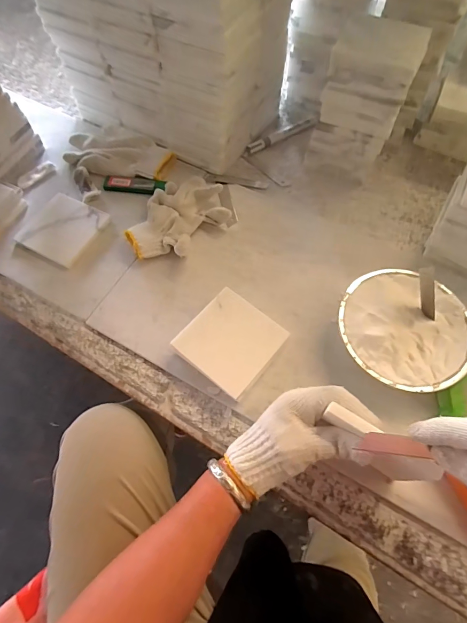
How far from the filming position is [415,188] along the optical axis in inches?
22.47

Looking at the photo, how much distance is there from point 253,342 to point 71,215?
331mm

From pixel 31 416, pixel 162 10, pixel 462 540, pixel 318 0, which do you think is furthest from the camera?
pixel 31 416

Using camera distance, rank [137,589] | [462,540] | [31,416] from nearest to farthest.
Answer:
[137,589]
[462,540]
[31,416]

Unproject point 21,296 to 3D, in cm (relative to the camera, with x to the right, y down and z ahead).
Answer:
(-29.4, -2.1, 50.0)

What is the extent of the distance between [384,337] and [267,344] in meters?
0.13

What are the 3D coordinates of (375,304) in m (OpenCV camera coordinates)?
(0.165, -0.008, 0.419)

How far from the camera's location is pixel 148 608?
0.27 metres

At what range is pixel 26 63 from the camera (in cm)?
74.0

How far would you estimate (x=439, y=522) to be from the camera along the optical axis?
362 mm

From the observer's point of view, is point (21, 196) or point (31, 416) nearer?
point (21, 196)

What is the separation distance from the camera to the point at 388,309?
0.41 meters

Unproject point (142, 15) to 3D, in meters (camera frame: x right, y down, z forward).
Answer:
(-0.111, -0.361, 0.440)

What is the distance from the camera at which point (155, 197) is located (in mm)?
529

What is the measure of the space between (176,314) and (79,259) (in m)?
0.17

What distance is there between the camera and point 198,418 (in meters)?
0.42

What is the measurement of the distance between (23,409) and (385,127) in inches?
52.59

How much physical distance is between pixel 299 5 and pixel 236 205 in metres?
0.32

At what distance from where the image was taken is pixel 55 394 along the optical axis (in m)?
1.29

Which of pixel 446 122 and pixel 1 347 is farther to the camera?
pixel 1 347

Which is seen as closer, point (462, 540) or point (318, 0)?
point (462, 540)

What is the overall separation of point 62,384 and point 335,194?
1.16 metres

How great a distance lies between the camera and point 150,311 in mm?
475
